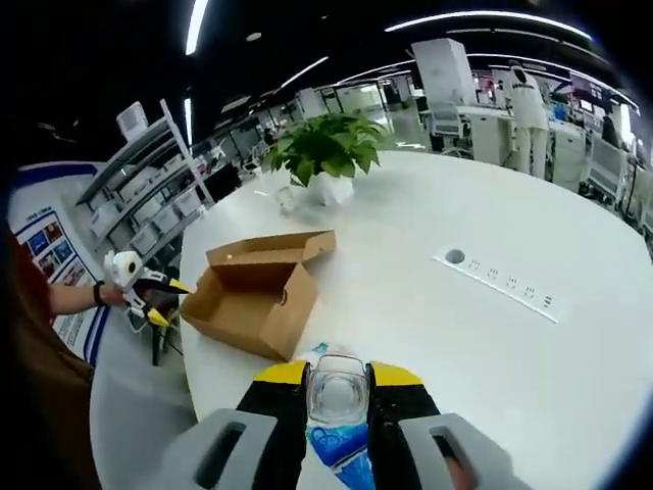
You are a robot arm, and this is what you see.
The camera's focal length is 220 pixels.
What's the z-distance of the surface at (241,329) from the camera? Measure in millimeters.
410 mm
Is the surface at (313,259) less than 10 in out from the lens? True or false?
false
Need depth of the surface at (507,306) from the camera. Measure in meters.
0.270 m
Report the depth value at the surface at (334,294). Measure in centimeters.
41.4 cm
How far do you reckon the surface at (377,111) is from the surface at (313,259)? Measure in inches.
229.8 in
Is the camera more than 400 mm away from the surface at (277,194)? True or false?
true
